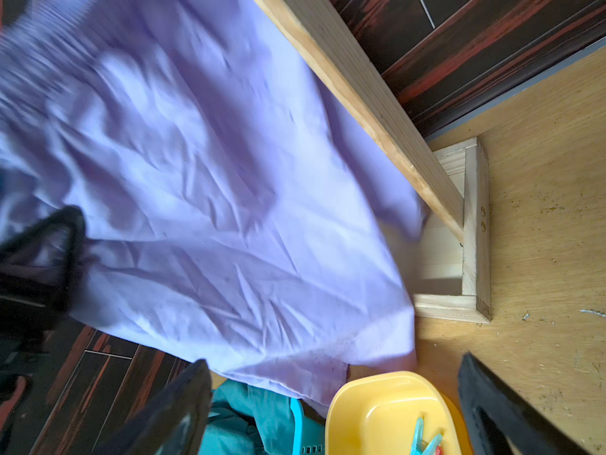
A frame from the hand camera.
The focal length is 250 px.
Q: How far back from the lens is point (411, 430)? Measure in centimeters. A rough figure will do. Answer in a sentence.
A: The depth of point (411, 430) is 29 centimeters.
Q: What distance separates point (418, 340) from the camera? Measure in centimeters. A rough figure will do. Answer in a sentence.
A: The estimated depth of point (418, 340) from the camera is 34 centimeters.
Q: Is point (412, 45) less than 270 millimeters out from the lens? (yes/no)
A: No.
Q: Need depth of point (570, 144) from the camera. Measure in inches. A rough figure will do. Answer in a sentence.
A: The depth of point (570, 144) is 12 inches.
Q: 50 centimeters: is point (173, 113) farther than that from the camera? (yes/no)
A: No.
